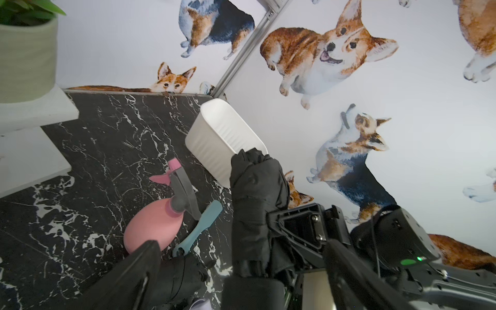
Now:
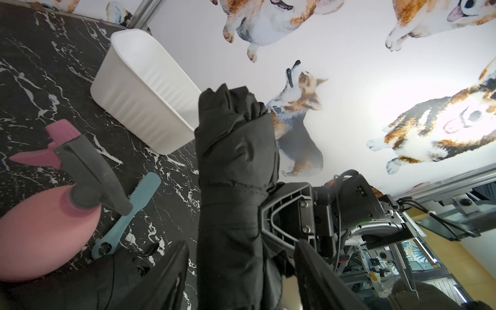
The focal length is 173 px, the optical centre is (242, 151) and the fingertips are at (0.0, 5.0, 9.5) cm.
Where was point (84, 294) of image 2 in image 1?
[165, 276]
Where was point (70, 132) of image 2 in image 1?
[177, 165]
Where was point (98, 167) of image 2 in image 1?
[187, 186]
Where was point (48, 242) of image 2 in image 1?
[156, 231]
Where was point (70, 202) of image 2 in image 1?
[170, 207]
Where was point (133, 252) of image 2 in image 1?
[197, 259]
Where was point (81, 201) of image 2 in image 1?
[176, 206]
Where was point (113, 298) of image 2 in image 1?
[182, 288]
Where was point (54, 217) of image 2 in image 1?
[161, 215]
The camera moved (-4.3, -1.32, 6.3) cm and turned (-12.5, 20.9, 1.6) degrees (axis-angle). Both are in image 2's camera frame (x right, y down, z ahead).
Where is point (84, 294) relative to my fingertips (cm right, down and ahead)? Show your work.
In image 1: (165, 276)
Lens distortion: small
Without the rotation = (165, 276) rotated by (12.5, -20.9, -1.6) degrees = (94, 251)
Parallax in y = 251 − 294 = -43 px
Pixels from centre = 251 − 151 = 100 px
Depth = (focal length × move down − pixels from centre × move ahead) ÷ parallax = (173 × (-1.32) − 100 × 6.3) ÷ (-43) = (-228.36 − 630) ÷ (-43) = -858.36 ÷ (-43) = 20.0 cm
Right of the camera ≈ -18.3 cm
Down from the camera ≈ 15.5 cm
From the fingertips = (right, down, depth) − fingertips = (-18.3, 15.5, 20.0) − (0.0, 5.0, 9.5) = (-18.3, 10.5, 10.5) cm
Between the fingers? no
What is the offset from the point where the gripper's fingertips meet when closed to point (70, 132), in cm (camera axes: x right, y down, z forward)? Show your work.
In image 1: (177, 165)
Lens distortion: small
Without the rotation = (177, 165) rotated by (12.5, -20.9, -1.6) degrees = (88, 129)
Parallax in x = 88 − 70 = 18 px
Pixels from centre = 88 − 242 = -154 px
Depth = (focal length × move right − pixels from centre × move ahead) ÷ parallax = (173 × (-4.3) − (-154) × 6.3) ÷ 18 = (-743.9 − (-970.2)) ÷ 18 = 226.3 ÷ 18 = 12.6 cm
Right of the camera = (x − centre x) × depth ÷ focal length = (70 − 242) × 12.6 ÷ 173 = -12.5 cm
Down from the camera = (y − centre y) × depth ÷ focal length = (132 − 151) × 12.6 ÷ 173 = -1.4 cm
From the fingertips = (right, down, depth) − fingertips = (-12.5, -1.4, 12.6) − (0.0, 5.0, 9.5) = (-12.5, -6.4, 3.1) cm
Between the fingers? no
